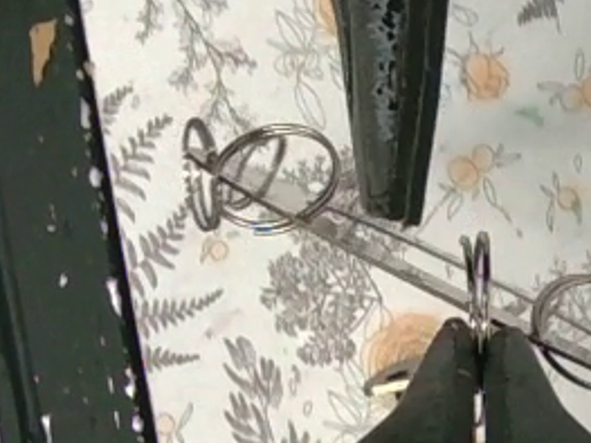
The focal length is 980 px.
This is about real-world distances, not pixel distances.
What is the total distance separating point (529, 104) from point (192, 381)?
0.569ft

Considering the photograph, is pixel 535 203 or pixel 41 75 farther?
pixel 41 75

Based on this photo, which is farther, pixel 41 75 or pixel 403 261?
pixel 41 75

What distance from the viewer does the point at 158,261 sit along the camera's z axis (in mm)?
406

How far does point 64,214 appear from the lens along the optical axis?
0.413m

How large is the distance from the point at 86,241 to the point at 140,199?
2.8cm

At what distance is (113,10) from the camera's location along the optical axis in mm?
409

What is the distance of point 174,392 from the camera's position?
40.5cm

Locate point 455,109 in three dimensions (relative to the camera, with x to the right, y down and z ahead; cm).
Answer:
(6.3, -4.4, 38.0)

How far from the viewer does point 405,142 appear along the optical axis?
0.119 m

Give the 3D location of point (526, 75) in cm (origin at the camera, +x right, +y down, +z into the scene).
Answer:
(9.1, -5.8, 37.3)

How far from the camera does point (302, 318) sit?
39.3 cm

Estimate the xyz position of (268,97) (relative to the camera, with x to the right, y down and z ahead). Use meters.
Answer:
(-0.009, -0.049, 0.396)

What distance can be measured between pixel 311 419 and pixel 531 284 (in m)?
0.103

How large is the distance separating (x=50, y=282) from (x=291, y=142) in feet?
0.366

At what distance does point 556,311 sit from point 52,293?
0.201m

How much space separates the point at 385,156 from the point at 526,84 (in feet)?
0.883

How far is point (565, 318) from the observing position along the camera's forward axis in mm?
369

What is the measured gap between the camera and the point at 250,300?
0.398 metres

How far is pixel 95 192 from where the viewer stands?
1.346 feet
